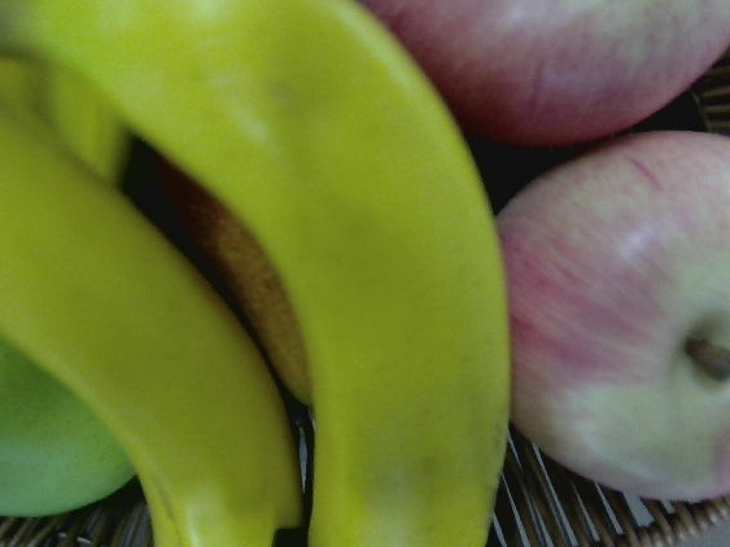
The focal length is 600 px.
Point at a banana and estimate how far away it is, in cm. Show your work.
Position in the image: (33, 243)
Edge pixels: (28, 355), (161, 238)
Span in the image = √((161 − 28)² + (355 − 238)²) = 177 px
Real span ≈ 3.2 cm
Depth = focal length × real span / span in the image = 600 × 3.2 / 177 = 10.8 cm
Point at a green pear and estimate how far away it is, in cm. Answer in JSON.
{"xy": [9, 443], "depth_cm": 14.0}
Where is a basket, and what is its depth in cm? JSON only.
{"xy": [547, 507], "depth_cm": 17.6}
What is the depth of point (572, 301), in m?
0.12
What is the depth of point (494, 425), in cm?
10.3
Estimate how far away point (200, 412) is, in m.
0.12
